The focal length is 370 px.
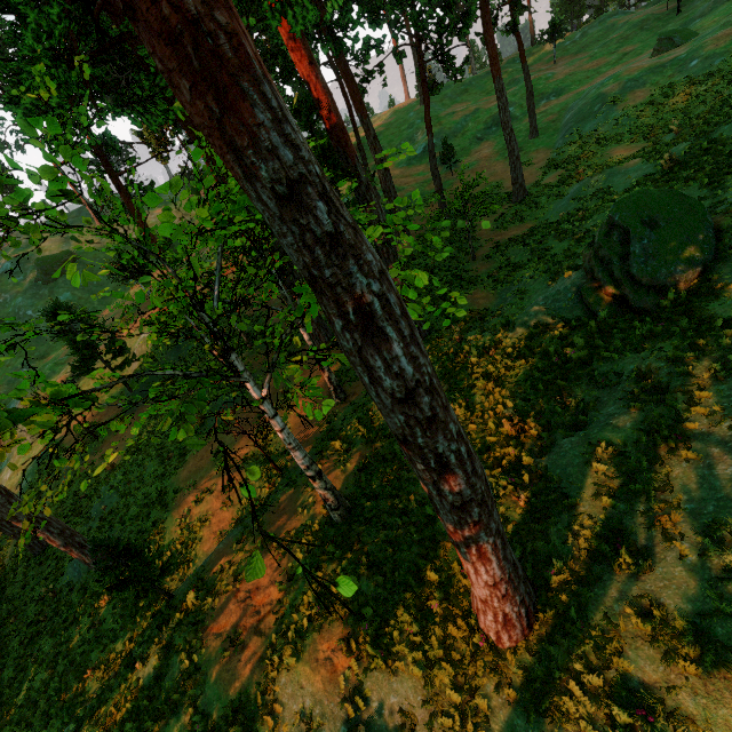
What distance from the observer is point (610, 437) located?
26.9 ft

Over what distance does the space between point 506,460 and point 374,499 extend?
13.9 feet

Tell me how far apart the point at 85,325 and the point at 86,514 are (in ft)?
72.2

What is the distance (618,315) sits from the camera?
35.6 feet

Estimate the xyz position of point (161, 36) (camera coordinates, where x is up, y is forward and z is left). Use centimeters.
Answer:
(220, 244, 136)

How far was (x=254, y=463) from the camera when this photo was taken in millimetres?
17172

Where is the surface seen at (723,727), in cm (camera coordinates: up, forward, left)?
(-476, 482, -470)

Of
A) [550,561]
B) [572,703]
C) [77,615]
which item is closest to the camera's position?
[572,703]

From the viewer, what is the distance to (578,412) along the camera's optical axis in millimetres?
9555

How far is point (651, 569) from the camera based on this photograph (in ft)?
20.4

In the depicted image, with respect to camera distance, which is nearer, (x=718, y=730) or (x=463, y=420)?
(x=718, y=730)

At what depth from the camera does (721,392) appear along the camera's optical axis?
7.26 meters

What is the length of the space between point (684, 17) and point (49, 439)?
60075mm

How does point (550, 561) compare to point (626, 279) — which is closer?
point (550, 561)

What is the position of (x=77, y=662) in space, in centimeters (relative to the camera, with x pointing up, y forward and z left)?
(-1157, 1427, 1126)

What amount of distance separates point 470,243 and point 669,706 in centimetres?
2135

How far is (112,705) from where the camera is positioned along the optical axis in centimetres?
1100

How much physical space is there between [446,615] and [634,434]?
5622 mm

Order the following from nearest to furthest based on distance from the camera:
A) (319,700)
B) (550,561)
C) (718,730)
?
(718,730) < (550,561) < (319,700)

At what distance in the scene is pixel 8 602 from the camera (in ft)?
69.5

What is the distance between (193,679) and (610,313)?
51.2 ft

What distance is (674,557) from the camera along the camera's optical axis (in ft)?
20.1

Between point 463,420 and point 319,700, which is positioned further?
point 463,420
